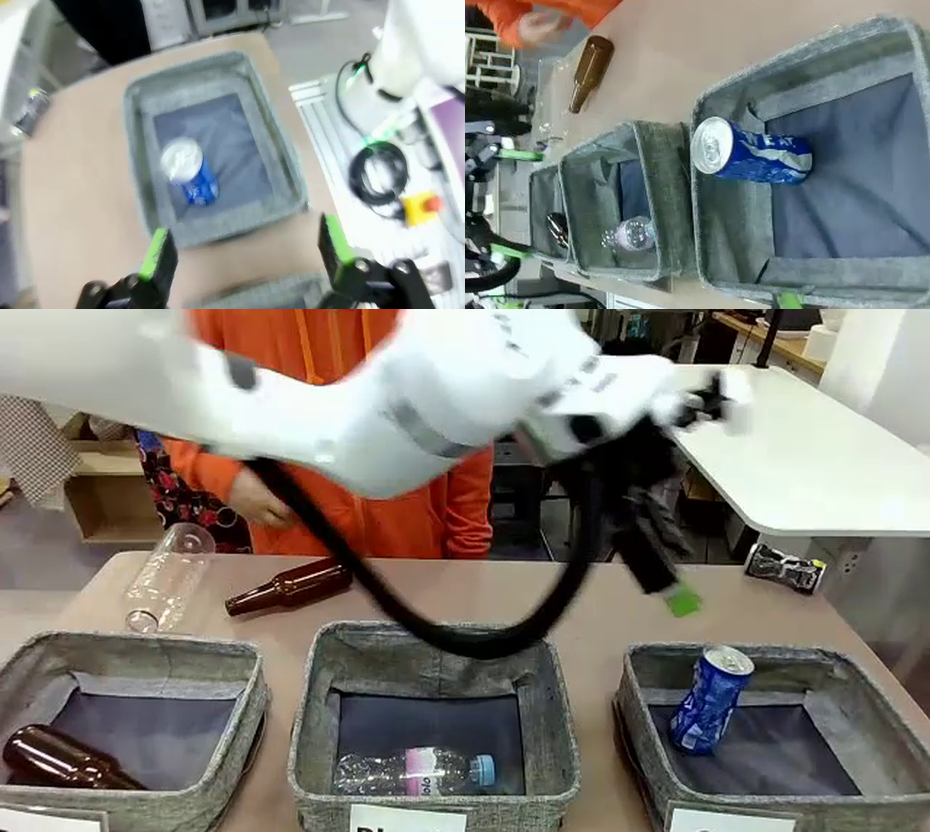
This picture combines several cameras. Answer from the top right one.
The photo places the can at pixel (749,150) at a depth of 39.3 cm.
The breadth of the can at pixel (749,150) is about 4.6 cm.
